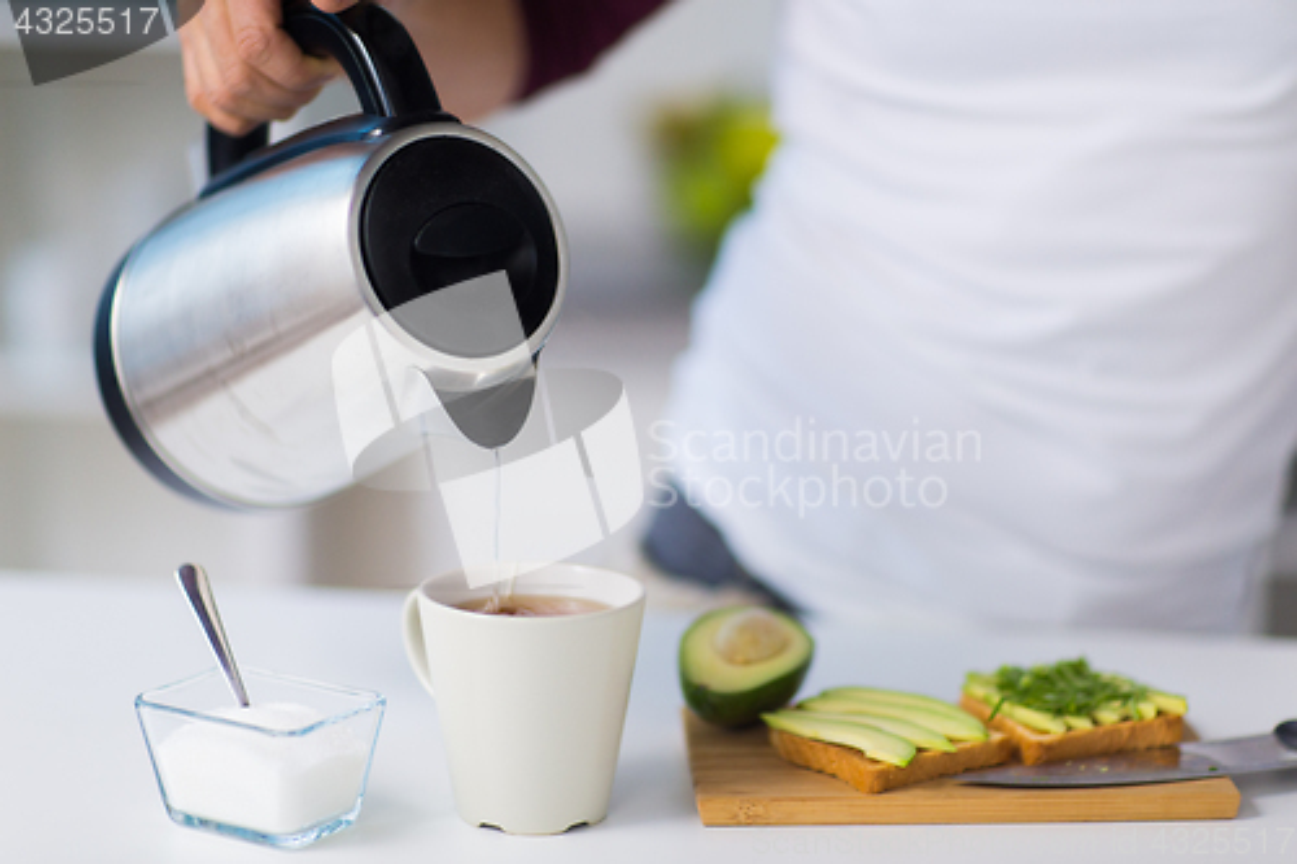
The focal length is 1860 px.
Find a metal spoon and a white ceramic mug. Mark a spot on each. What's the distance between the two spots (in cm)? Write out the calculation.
Metal spoon: pixel (211, 626), depth ≈ 77.4 cm
White ceramic mug: pixel (527, 694), depth ≈ 72.3 cm
Gap across the image ≈ 13.7 cm
Depth gap = 77.4 - 72.3 = 5.1 cm
Straight-line distance = √(gap across the image² + depth gap²) = √(13.7² + 5.1²) = 14.6 cm
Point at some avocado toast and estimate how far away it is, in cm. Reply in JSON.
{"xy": [883, 738], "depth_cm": 76.7}
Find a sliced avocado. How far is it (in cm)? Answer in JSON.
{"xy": [911, 714], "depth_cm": 80.7}
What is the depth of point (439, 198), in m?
0.683
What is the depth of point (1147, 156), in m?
1.103
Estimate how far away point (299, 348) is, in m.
0.718
